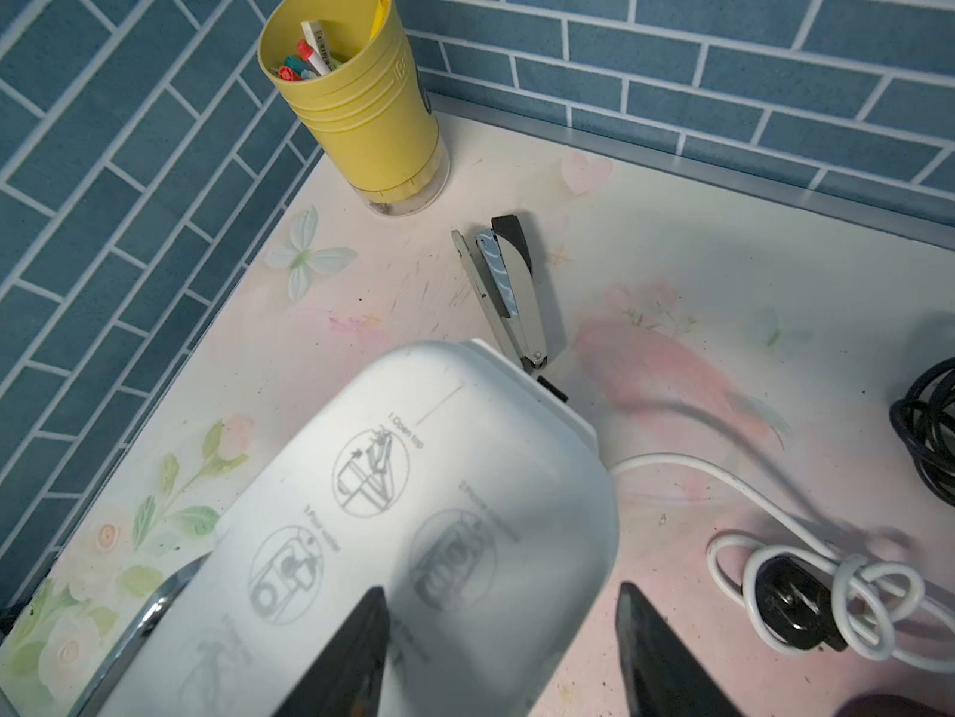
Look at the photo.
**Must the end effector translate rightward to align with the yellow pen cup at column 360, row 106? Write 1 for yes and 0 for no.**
0

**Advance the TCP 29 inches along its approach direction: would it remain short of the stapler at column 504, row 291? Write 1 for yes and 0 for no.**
0

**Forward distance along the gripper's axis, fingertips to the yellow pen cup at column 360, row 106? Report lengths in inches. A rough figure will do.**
12 inches

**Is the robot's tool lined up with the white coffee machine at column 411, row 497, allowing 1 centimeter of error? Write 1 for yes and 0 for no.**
0

